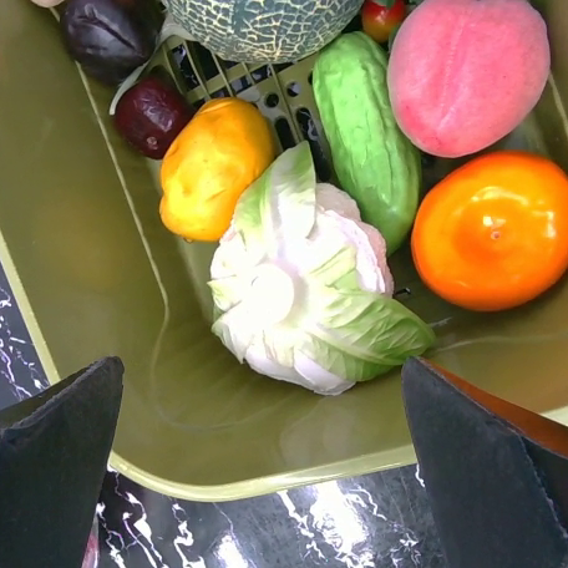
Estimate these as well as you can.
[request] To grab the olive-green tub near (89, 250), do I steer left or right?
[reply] left
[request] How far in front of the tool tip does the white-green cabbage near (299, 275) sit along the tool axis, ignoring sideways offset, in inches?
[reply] 3.6
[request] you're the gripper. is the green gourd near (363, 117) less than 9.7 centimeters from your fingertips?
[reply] nope
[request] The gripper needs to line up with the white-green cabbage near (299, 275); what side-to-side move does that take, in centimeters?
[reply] right: 1.9
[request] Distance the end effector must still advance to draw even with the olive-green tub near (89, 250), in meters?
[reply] 0.119
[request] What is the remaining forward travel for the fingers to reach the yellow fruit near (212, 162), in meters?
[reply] 0.163
